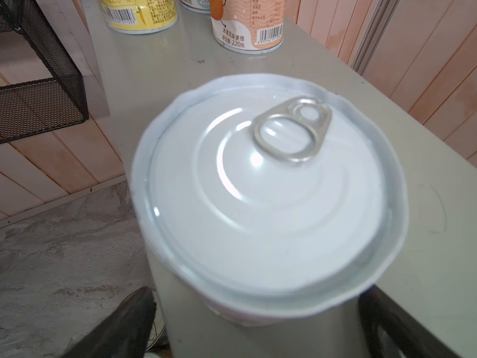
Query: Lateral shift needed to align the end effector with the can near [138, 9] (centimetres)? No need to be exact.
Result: left: 11
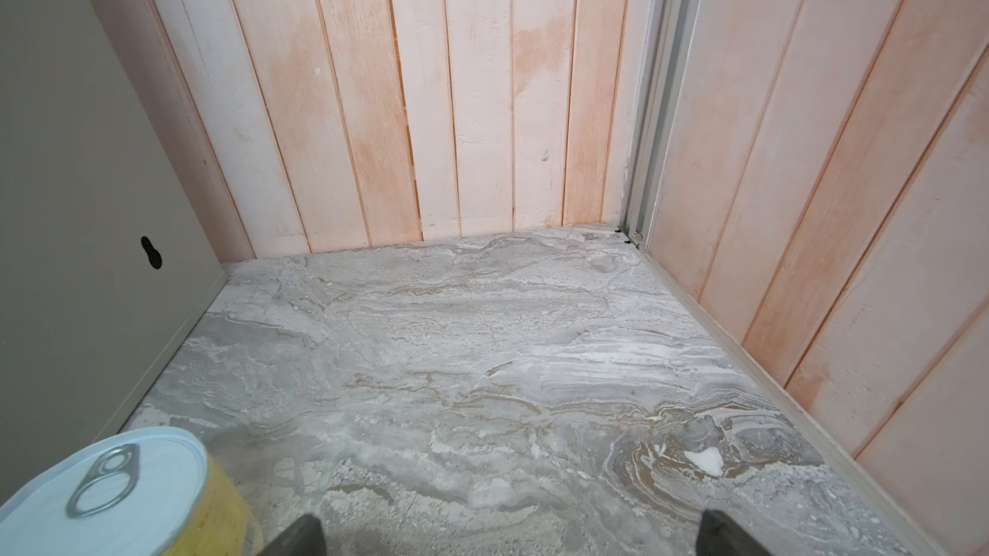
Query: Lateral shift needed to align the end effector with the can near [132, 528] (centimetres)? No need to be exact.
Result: left: 14
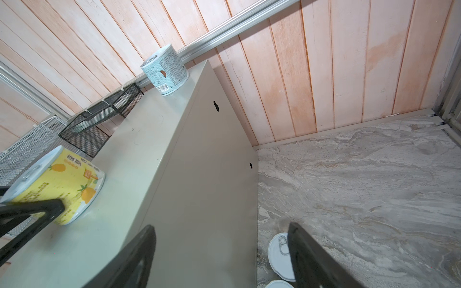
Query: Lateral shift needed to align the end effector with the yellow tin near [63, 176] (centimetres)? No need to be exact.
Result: left: 18
